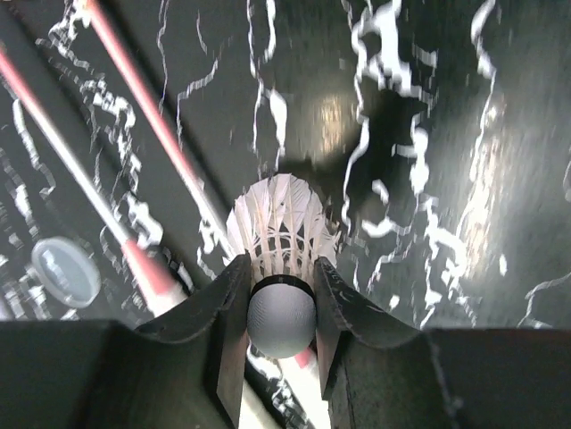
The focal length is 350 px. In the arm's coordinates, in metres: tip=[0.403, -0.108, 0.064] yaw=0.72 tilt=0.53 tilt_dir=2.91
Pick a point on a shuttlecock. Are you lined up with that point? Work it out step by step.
Shuttlecock: pixel (277, 223)
Spot straight below the gripper: (313, 214)
Offset right in the picture ≈ -0.005 m
Offset up in the picture ≈ 0.016 m (measured parallel to the ground, though from here the point appears below the landing spot)
Picture right, in the arm's axes = (cos(yaw), sin(yaw)) = (cos(0.72), sin(0.72)) = (0.752, 0.659)
Picture up, in the arm's axes = (-sin(yaw), cos(yaw)) = (-0.659, 0.752)
Move = offset right · picture right + offset up · picture up = -0.005 · (0.752, 0.659) + 0.016 · (-0.659, 0.752) = (-0.014, 0.009) m
Target = tip + move = (0.403, -0.108) + (-0.014, 0.009) = (0.389, -0.099) m
Length of the move = √((-0.014)² + 0.009²) = 0.017 m
Lined up (within 0.02 m)? 0.017 < 0.02, so yes
